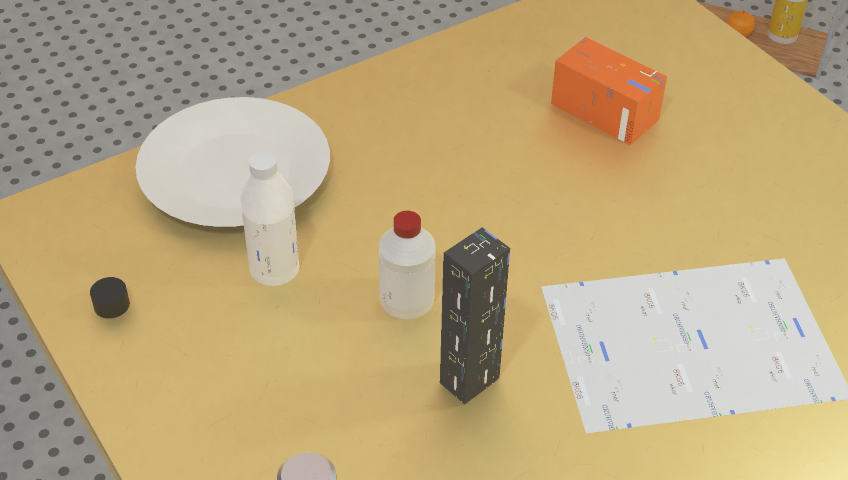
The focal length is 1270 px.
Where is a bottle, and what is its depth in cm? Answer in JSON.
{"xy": [269, 222], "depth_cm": 139.4}
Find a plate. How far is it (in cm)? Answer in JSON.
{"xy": [217, 154], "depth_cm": 162.0}
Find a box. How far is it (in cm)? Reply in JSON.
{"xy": [473, 313], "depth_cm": 125.0}
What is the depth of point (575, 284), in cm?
147.4
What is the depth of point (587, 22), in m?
1.83
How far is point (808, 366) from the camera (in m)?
1.39
